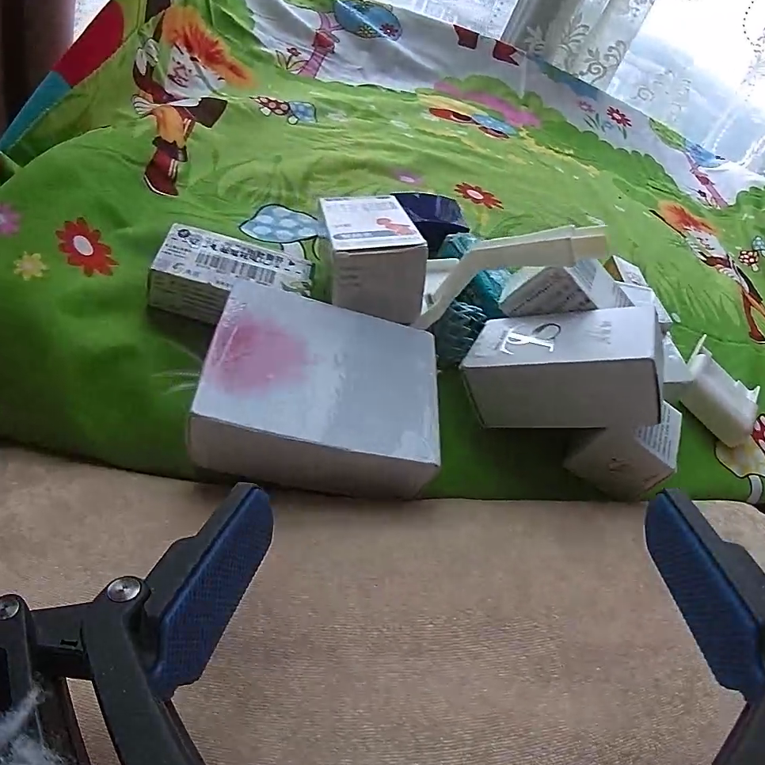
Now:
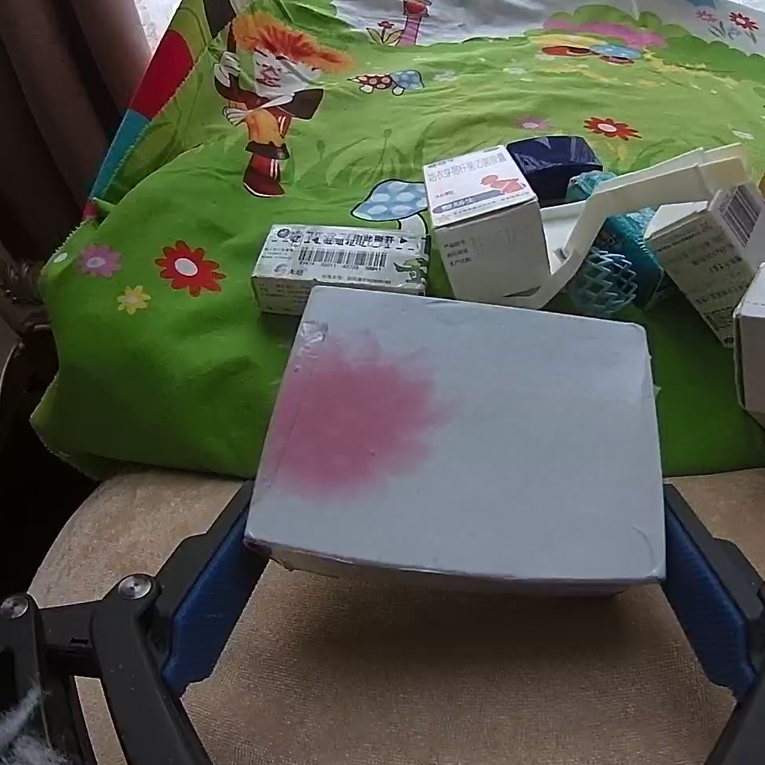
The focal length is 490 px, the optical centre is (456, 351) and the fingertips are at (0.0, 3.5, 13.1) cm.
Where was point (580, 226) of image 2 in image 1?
[452, 277]
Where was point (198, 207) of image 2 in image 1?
[100, 188]
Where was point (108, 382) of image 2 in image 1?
out of view
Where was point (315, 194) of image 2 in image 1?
[206, 202]
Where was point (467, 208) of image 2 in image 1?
[366, 240]
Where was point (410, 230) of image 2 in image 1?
[296, 255]
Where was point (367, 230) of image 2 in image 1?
[258, 247]
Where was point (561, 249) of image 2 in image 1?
[430, 295]
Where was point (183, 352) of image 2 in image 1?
[71, 330]
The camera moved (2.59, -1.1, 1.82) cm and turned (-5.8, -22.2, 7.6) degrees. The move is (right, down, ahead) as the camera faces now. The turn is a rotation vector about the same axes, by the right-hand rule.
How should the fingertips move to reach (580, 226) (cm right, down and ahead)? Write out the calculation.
In image 1: (452, 277)
Lens distortion: too large to triangulate
Depth ≈ 18.1 cm
Right of the camera ≈ 4.8 cm
Down from the camera ≈ -4.8 cm
Offset = (right, down, depth) - fingertips = (4.8, -4.8, 18.1) - (0.0, 3.5, 13.1) = (4.8, -8.3, 5.0) cm
Between the fingers? no
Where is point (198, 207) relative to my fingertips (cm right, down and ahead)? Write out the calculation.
In image 1: (100, 188)
Lens distortion: too large to triangulate
Depth ≈ 22.0 cm
Right of the camera ≈ -13.4 cm
Down from the camera ≈ -7.4 cm
Offset = (right, down, depth) - fingertips = (-13.4, -7.4, 22.0) - (0.0, 3.5, 13.1) = (-13.4, -10.9, 8.9) cm
Between the fingers? no
